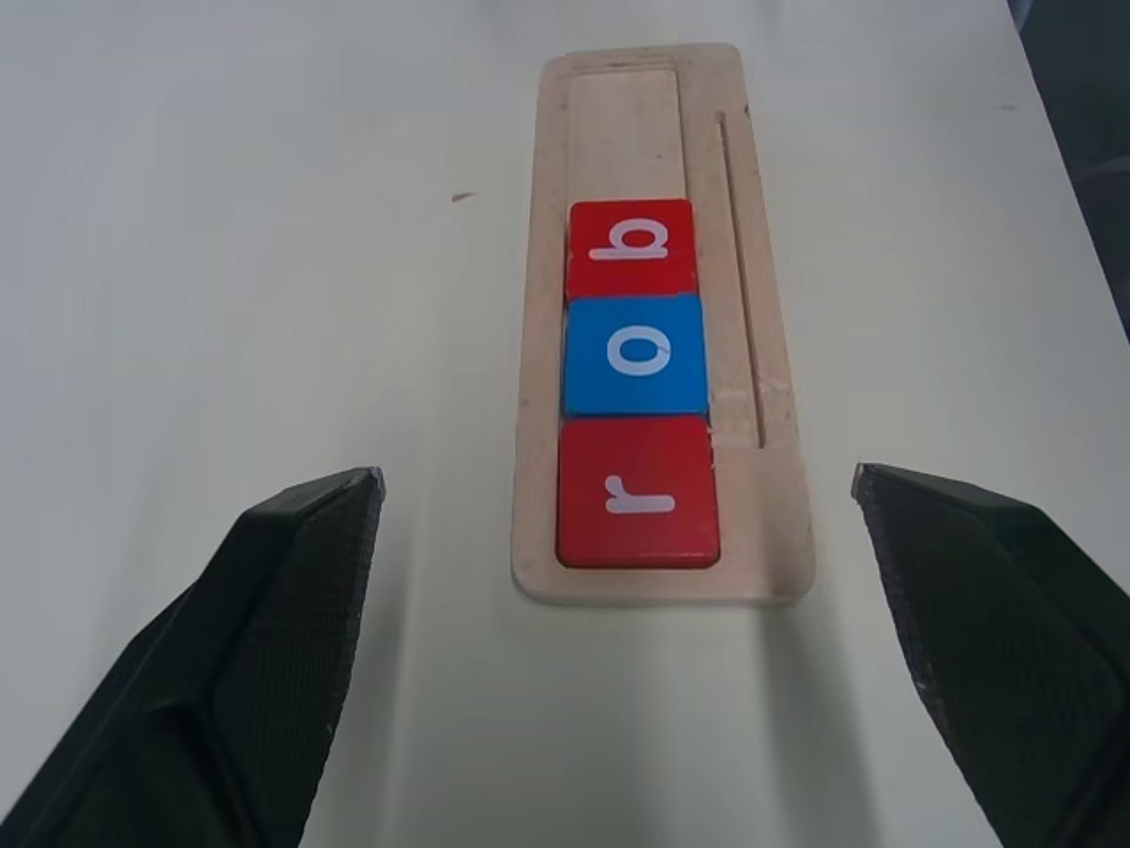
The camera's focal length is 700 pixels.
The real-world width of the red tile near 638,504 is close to 3.1 cm.
